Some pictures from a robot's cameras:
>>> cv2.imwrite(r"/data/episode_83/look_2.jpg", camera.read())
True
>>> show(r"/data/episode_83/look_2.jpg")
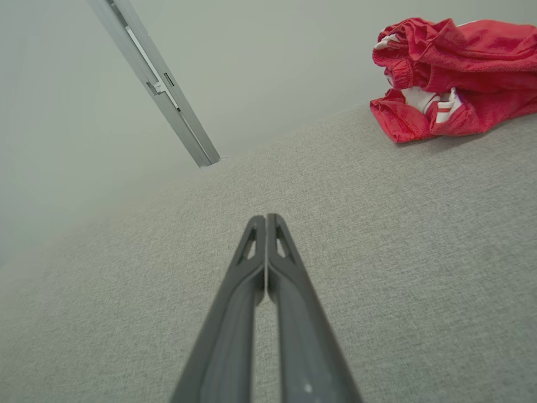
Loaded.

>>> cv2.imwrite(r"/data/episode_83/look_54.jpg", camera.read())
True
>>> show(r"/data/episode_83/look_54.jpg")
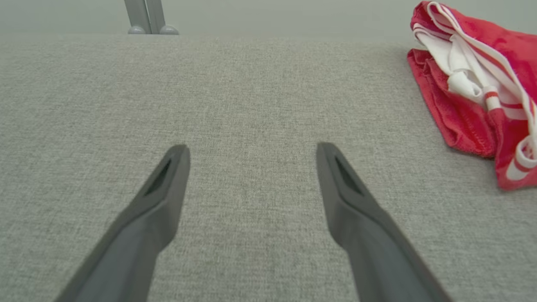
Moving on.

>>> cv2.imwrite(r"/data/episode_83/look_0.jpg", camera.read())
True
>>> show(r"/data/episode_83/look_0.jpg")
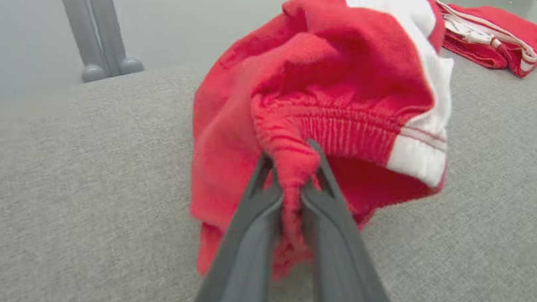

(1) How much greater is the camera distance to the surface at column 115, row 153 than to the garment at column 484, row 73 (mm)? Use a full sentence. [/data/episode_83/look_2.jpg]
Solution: Relative to the garment at column 484, row 73, the surface at column 115, row 153 is further back by 533 mm.
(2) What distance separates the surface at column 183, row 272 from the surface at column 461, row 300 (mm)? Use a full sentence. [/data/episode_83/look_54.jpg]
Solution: The surface at column 183, row 272 and the surface at column 461, row 300 sit about 115 mm from each other.
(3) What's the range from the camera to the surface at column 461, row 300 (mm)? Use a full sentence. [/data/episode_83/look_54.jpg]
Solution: The surface at column 461, row 300 appears at a camera distance of 139 mm.
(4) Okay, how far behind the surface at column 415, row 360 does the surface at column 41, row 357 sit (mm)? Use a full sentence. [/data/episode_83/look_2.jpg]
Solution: The additional distance from the camera to the surface at column 41, row 357, beyond the surface at column 415, row 360, is 108 mm.
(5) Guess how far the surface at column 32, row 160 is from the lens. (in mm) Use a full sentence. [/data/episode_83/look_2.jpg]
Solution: The depth at the surface at column 32, row 160 is 753 mm.
